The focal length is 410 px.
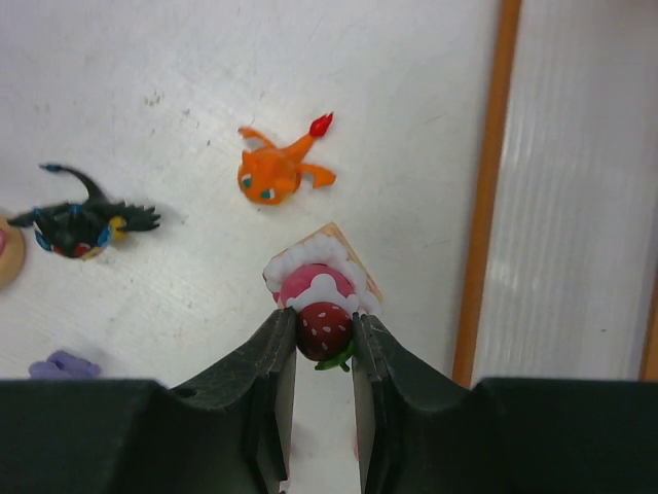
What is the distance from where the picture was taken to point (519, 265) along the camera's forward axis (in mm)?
336

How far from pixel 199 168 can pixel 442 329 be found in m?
0.234

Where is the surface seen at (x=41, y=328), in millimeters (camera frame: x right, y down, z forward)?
(-218, 63, 305)

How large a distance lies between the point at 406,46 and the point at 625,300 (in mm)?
284

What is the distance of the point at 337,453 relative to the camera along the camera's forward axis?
13.27 inches

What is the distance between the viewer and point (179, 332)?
316 mm

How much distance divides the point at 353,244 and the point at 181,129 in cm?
15.8

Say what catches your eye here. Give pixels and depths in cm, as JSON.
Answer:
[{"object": "pink strawberry toy", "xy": [321, 301], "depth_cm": 14.8}]

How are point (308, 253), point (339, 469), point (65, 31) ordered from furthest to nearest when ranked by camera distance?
1. point (339, 469)
2. point (65, 31)
3. point (308, 253)

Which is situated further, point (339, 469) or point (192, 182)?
point (339, 469)

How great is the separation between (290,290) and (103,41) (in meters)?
0.264

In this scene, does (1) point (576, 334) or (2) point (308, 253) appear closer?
(2) point (308, 253)

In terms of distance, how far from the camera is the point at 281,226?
317 millimetres

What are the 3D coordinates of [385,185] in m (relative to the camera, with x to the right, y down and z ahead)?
(0.046, -0.048, 0.322)

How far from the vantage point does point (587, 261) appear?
341 millimetres

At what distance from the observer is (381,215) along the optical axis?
324 mm

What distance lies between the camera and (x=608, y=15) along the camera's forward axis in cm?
32.5

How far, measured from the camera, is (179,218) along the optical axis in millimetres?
309
